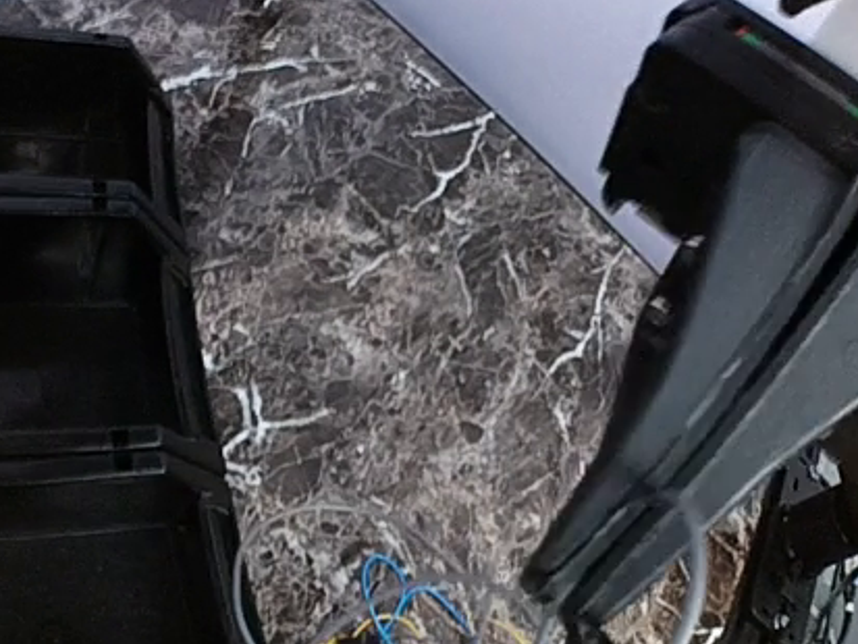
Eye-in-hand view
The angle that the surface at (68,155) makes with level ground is 1 degree.
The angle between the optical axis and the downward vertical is 43 degrees.
